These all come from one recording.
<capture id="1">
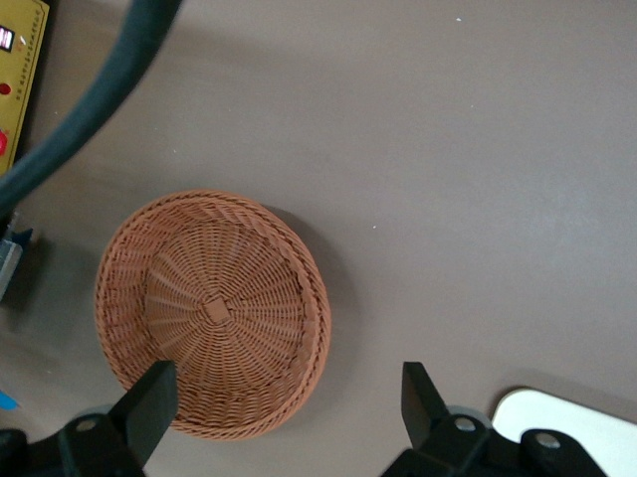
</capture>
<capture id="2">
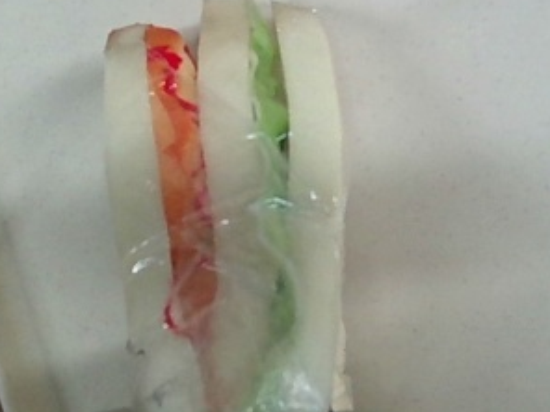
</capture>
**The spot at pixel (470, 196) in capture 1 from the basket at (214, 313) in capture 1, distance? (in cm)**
roughly 32.9 centimeters

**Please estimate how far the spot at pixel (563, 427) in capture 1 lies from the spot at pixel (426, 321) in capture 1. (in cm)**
~18.4 centimeters

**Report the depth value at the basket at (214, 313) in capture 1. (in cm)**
The depth is 47.5 centimeters.

